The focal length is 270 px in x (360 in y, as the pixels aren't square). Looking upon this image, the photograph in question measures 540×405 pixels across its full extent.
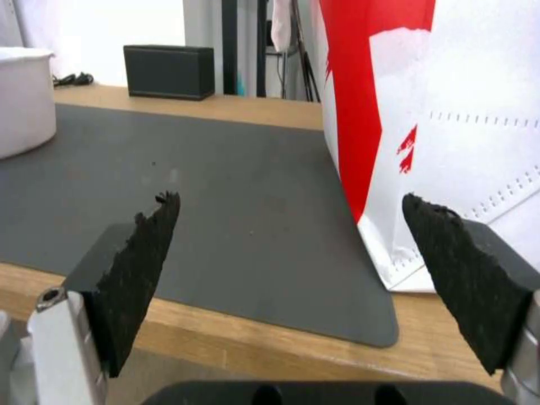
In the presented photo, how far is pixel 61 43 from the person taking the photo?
863mm

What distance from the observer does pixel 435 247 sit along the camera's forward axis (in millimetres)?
108

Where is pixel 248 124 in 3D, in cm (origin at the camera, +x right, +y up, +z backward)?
(-4.9, 12.0, -57.0)

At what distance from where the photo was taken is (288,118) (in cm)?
62.4

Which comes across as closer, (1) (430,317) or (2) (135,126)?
(1) (430,317)

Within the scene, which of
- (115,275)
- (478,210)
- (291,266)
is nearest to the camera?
(115,275)

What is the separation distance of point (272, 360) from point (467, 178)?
15.6 cm

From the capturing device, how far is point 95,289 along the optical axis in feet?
0.251

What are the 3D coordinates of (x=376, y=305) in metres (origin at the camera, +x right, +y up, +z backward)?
(0.080, -0.060, -0.209)

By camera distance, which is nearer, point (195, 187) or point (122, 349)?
point (122, 349)

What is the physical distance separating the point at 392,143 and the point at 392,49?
0.045 metres

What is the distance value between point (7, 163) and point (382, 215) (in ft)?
1.550

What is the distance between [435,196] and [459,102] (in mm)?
47

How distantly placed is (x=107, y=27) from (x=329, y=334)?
3.123 feet

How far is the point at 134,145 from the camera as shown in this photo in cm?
43.9

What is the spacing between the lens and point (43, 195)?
12.17 inches

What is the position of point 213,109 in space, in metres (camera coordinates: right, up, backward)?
(-0.139, 0.166, -0.655)

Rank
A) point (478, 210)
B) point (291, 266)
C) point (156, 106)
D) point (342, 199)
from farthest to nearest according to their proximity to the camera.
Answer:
point (156, 106) → point (342, 199) → point (291, 266) → point (478, 210)

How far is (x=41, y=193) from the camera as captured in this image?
0.313 m

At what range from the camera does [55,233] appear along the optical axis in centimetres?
25.9

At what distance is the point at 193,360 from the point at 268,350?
58 millimetres

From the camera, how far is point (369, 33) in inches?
7.15
